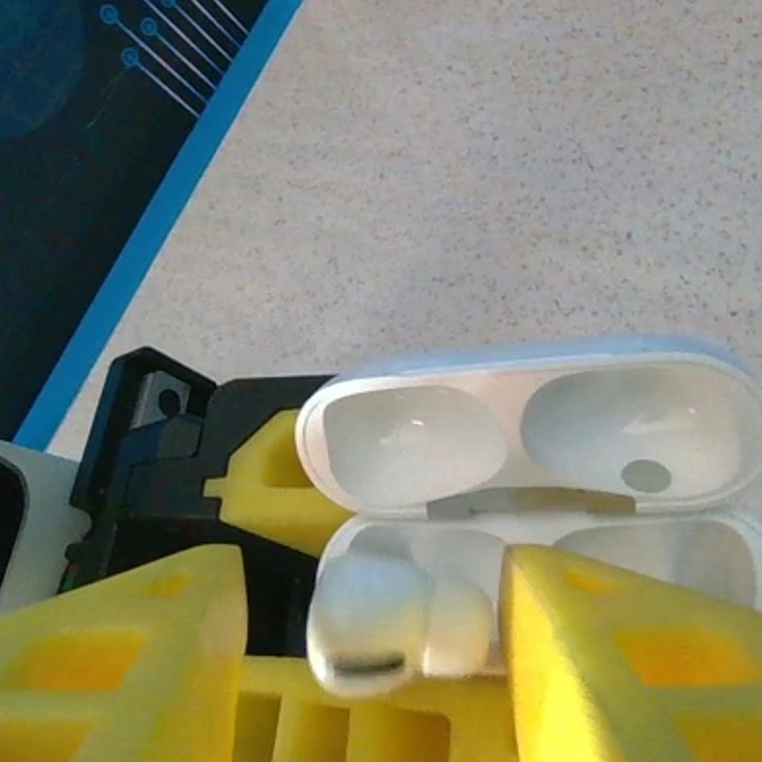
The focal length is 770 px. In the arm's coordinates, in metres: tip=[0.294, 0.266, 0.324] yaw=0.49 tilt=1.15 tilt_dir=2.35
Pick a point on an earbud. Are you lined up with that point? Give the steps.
Earbud: pixel (389, 623)
Spot straight below the gripper: (371, 584)
Error right in the picture ≈ 0.001 m
Error up in the picture ≈ -0.004 m
Picture right, in the arm's axes = (cos(yaw), sin(yaw)) = (cos(0.49), sin(0.49)) = (0.882, 0.471)
Picture up, in the arm's axes = (-sin(yaw), cos(yaw)) = (-0.471, 0.882)
Move = error right × picture right + error up × picture up = 0.001 × (0.882, 0.471) + (-0.004) × (-0.471, 0.882) = (0.003, -0.003) m
Target = tip + move = (0.294, 0.266) + (0.003, -0.003) = (0.297, 0.263) m
Length of the move = √(0.003² + (-0.003)²) = 0.004 m
Lined up (within 0.02 m)? 0.004 < 0.02, so yes
